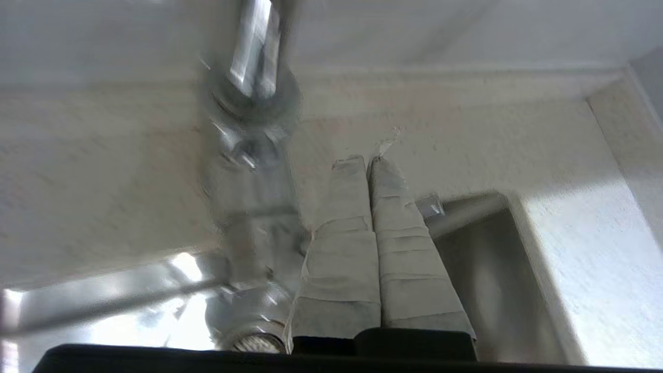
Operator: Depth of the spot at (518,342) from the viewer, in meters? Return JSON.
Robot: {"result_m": 0.354}
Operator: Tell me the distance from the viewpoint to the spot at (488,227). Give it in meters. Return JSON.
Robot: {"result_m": 0.371}
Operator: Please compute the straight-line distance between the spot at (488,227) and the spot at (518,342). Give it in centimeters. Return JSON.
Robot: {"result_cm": 12.5}
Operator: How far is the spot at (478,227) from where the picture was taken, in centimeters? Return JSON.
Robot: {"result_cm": 38.2}
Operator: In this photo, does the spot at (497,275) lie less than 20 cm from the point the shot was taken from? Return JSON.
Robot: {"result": false}
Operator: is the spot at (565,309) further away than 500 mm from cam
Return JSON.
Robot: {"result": false}
